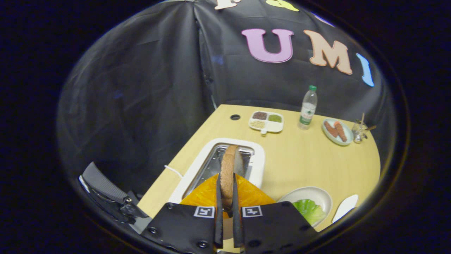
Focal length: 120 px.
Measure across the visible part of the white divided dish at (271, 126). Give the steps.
True span ≈ 17.0 cm
Edges: (248, 120), (283, 125)
Apparent span = √((283 − 248)² + (125 − 120)²) = 35 px
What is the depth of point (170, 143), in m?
0.679
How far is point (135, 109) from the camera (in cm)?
43.4
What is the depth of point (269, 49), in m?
0.506
